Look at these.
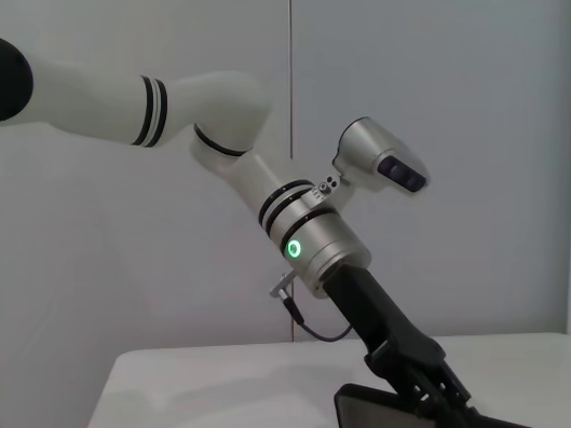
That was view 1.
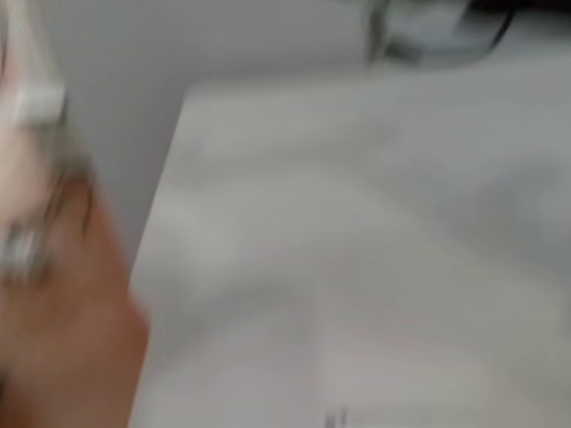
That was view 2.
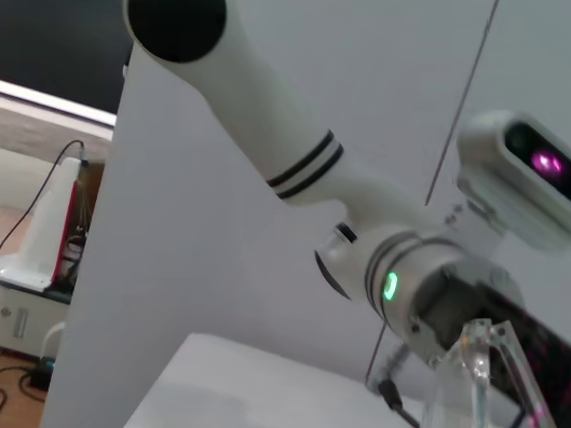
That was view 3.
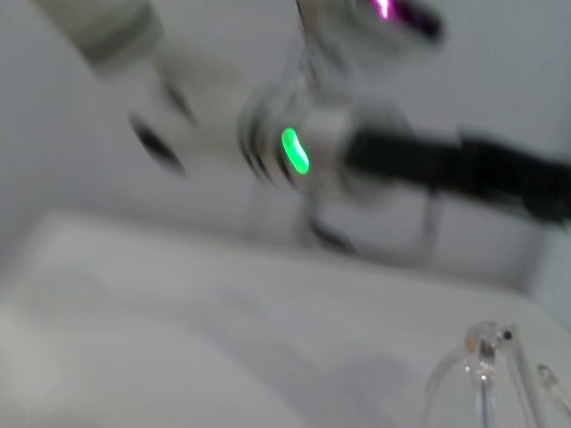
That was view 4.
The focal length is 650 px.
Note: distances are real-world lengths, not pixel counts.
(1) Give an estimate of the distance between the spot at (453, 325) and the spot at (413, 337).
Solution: 68 mm
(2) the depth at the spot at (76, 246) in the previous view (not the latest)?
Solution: 2097 mm
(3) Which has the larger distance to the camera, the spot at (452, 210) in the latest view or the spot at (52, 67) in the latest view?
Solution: the spot at (452, 210) in the latest view
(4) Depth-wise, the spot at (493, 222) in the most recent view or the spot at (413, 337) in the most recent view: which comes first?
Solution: the spot at (413, 337) in the most recent view
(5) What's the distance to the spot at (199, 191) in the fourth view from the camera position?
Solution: 613 mm
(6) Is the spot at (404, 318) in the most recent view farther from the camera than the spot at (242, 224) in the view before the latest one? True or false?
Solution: false
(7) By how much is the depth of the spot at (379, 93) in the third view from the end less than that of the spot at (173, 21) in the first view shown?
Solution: 133 mm
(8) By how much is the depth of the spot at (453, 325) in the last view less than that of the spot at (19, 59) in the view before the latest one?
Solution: 3811 mm
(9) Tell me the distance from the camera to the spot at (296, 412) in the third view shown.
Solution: 644 mm
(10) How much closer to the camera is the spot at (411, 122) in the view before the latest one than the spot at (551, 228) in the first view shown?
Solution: 129 mm
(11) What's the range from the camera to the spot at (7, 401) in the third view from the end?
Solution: 1186 mm
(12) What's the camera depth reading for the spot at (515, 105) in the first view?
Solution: 845 mm
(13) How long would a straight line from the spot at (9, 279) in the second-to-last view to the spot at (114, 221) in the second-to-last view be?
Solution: 1320 mm
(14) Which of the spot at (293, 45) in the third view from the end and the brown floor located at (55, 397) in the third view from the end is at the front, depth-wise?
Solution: the spot at (293, 45) in the third view from the end
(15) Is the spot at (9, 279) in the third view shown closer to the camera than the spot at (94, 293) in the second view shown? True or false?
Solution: false
